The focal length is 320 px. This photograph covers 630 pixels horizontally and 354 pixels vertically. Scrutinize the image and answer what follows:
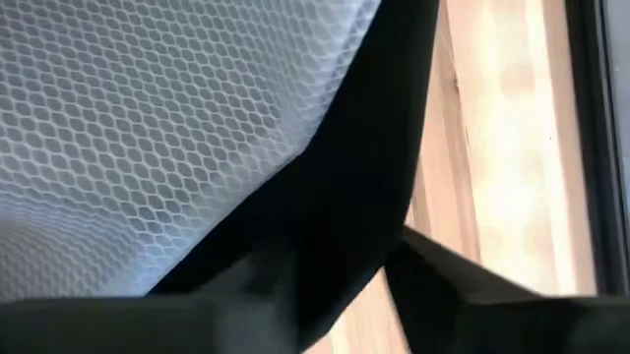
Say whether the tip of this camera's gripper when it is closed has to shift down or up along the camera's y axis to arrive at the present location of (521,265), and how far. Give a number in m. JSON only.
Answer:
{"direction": "down", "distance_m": 0.053}

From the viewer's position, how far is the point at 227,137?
0.095 m

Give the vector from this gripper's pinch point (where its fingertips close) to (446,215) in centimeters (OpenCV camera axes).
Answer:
(8.3, 0.9, 11.4)

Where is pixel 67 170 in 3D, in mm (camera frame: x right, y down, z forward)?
(-69, -2, 89)

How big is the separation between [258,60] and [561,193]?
29.6 centimetres

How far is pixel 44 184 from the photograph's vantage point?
8.7 centimetres

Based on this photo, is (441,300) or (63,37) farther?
(63,37)

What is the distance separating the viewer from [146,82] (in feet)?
0.307

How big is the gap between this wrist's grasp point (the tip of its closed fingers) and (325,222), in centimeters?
1.3

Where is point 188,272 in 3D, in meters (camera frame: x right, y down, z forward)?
(-0.041, 0.031, 0.104)

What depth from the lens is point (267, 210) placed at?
0.335 feet

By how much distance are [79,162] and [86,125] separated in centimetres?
1.1

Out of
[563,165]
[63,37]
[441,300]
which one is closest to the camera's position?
[441,300]

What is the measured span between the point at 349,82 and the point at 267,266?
5.7cm

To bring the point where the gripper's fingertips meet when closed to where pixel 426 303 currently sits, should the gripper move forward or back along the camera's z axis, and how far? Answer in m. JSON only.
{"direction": "back", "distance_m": 0.037}

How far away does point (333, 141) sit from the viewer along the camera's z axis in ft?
0.318

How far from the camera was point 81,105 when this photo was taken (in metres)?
0.090

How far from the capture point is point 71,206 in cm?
9.0

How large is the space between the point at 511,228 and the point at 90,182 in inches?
10.80

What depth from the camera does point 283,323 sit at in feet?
0.233

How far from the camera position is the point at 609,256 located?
29.6cm

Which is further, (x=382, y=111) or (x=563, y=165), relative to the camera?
(x=563, y=165)

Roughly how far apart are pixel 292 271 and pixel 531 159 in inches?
10.11

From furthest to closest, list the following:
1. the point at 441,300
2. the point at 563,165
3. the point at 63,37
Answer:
the point at 563,165
the point at 63,37
the point at 441,300

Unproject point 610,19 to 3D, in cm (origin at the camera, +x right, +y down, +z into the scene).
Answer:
(26.2, -13.9, 27.9)

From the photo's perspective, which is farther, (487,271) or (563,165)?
(563,165)

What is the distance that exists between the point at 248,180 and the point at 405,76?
55 mm
